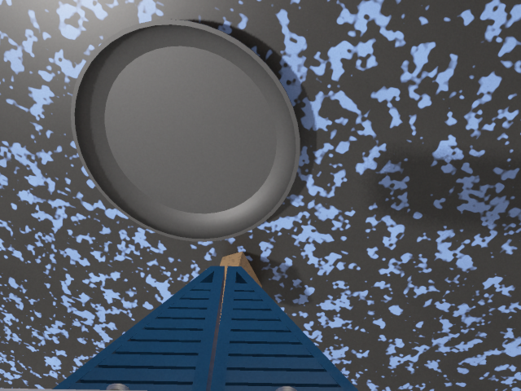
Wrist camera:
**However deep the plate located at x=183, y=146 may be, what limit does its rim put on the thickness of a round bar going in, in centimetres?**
Approximately 13.7 cm

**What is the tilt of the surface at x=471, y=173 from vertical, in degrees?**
Approximately 90 degrees

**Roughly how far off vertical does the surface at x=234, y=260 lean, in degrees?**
Approximately 0 degrees

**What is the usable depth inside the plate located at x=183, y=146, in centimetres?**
Approximately 1.3 cm

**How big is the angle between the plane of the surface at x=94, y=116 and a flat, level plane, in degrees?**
Approximately 32 degrees

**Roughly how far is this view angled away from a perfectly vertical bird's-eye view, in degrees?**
Approximately 30 degrees

